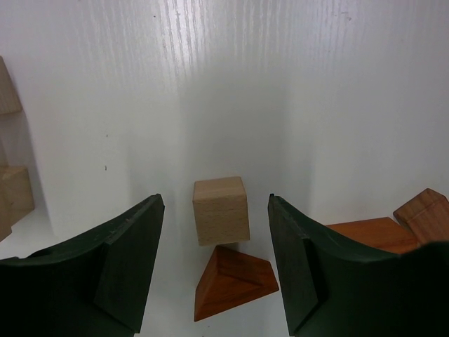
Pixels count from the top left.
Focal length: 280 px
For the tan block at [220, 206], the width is 29 millimeters.
